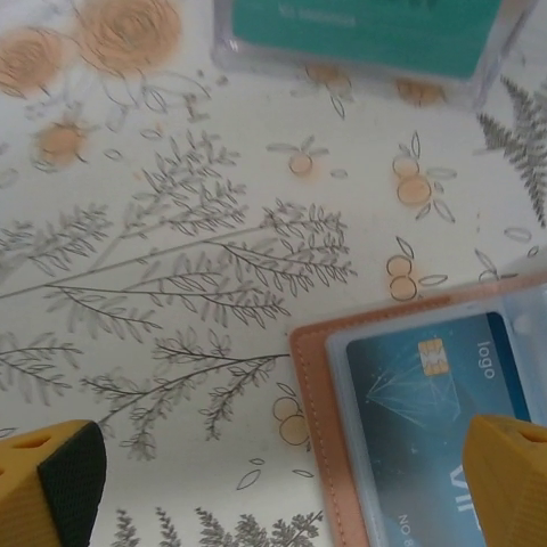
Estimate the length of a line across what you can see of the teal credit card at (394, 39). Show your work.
Physical size ≈ 8.7 cm
Endpoints: (242, 39), (487, 39)
Apparent size = 487 - 242 = 245 px
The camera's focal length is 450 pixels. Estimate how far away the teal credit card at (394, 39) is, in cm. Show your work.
Distance from the camera = focal length × physical size / apparent size = 450 × 8.7 / 245 = 16.0 cm
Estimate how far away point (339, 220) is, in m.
0.164
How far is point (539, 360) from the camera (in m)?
0.155
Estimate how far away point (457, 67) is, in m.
0.163
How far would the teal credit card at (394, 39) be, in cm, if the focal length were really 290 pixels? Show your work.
Distance from the camera = focal length × physical size / apparent size = 290 × 8.7 / 245 = 10.3 cm
